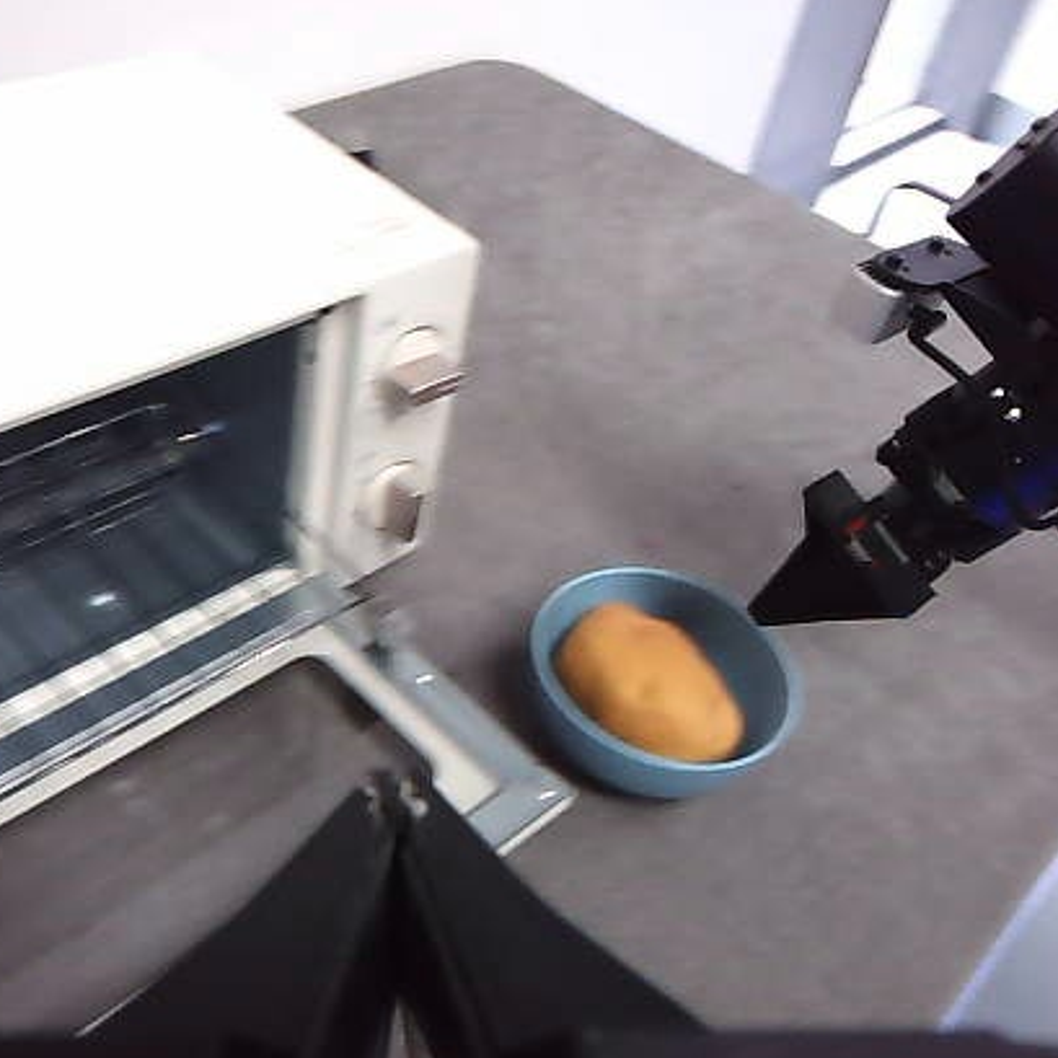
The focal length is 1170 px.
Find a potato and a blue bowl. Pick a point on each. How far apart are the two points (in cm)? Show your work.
Potato: at (629, 666), depth ~ 53.4 cm
Blue bowl: at (756, 671), depth ~ 55.1 cm
Difference across the image ~ 6.3 cm
Depth difference = 55.1 - 53.4 = 1.7 cm
Distance = sqrt(difference across the image**2 + depth difference**2) = sqrt(6.3**2 + 1.7**2) = 6.5 cm
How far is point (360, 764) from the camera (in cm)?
54.4
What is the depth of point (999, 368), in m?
0.47
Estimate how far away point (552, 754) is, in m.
0.56
